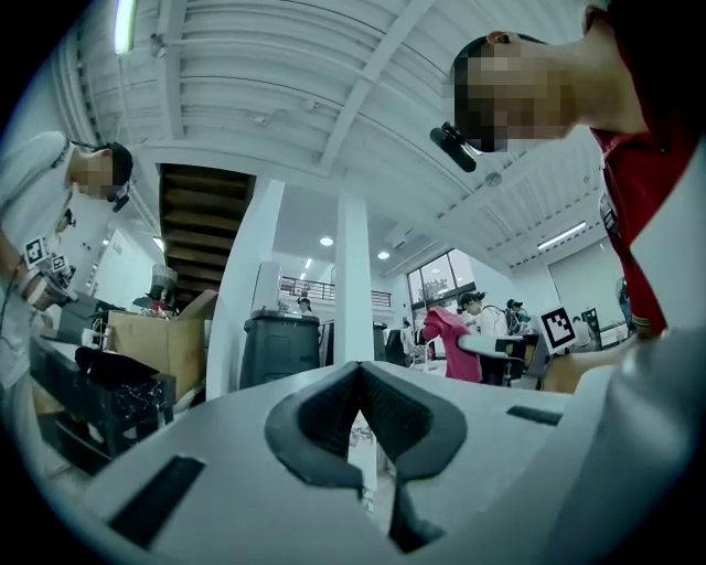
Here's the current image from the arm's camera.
(1) How far away from the viewer does pixel [444, 290] sit (centimeters)? Just the number.
Solution: 592
(2) Is the gap between the camera and the pink cloth @ [450, 342] smaller than 10 cm?
Solution: No
(3) Depth of pixel [502, 339] from the viewer (centimeters)? Just the number.
Solution: 19
